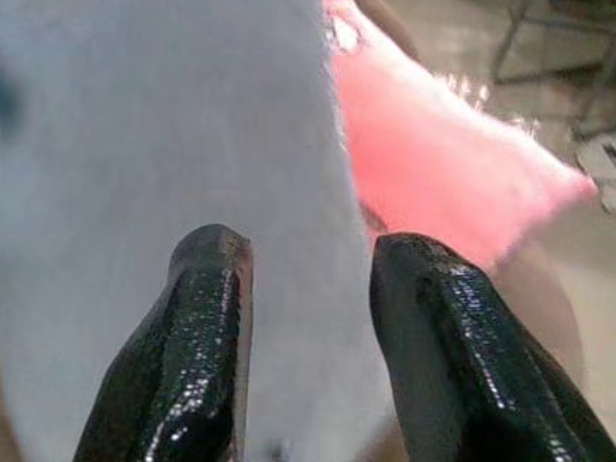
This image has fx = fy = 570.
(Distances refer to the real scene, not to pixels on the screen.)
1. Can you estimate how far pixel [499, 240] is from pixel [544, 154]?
114 mm
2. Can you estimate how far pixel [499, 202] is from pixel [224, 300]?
524 mm
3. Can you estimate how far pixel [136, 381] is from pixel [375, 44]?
644 mm
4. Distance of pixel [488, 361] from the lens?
65 mm
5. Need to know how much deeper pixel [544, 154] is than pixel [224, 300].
522 mm
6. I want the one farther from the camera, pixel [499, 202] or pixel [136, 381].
Pixel [499, 202]
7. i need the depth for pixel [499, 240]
551 mm
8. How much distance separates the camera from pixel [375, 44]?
656 mm
